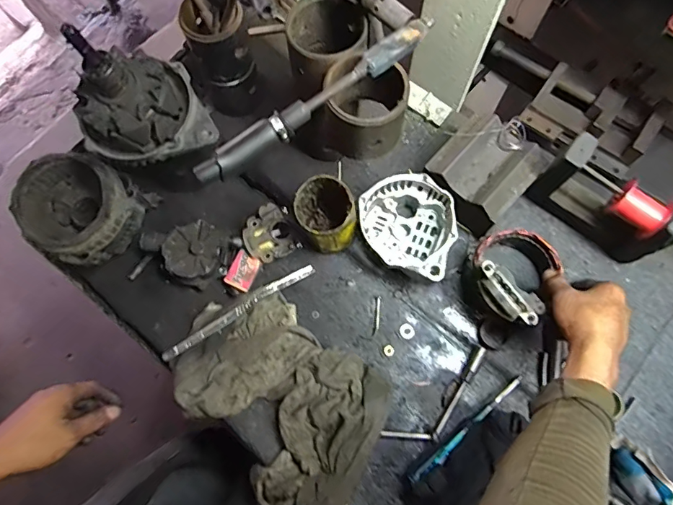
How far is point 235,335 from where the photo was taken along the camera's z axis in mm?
618

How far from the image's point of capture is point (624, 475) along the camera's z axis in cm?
51.4

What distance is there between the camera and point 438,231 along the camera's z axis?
644 mm

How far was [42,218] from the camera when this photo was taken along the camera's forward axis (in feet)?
2.09

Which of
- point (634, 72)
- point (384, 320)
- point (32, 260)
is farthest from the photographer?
point (32, 260)

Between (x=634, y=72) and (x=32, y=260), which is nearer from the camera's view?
(x=634, y=72)

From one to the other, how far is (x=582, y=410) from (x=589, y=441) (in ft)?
0.09

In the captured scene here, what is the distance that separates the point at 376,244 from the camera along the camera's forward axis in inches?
23.93

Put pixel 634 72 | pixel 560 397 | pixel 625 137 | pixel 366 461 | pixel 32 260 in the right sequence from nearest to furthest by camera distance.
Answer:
pixel 560 397 → pixel 366 461 → pixel 625 137 → pixel 634 72 → pixel 32 260

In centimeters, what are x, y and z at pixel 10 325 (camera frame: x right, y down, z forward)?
(-109.0, 24.5, 149.8)

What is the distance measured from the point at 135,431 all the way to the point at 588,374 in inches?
54.18

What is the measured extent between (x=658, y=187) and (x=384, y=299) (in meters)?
0.65

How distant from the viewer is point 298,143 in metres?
0.70

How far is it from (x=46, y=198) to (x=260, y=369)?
1.267 ft

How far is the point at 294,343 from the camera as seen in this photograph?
0.61 meters

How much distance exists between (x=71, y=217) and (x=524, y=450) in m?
0.65

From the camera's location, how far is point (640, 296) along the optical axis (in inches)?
24.69

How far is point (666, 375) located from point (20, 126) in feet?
8.20

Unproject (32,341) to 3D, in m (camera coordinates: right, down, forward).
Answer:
(-0.997, 0.293, 1.471)

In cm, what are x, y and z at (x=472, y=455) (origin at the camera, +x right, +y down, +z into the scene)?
(15.8, 23.6, 51.9)

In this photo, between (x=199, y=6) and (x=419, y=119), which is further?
(x=419, y=119)

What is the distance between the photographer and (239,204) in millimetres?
698

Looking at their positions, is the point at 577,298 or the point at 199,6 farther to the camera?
the point at 199,6
